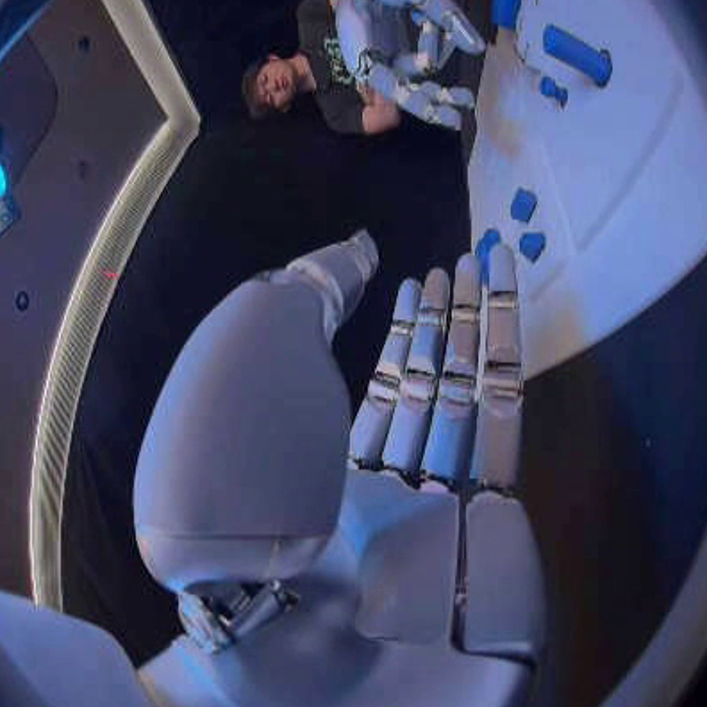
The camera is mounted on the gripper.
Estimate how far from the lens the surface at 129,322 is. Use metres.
0.980 m.
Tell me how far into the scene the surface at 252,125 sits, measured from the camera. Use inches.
42.3 in.
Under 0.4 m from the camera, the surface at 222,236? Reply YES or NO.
NO.
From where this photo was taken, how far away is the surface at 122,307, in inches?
39.5 in.
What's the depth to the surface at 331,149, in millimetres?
969 mm.
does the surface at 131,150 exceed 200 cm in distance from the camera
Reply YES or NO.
NO.
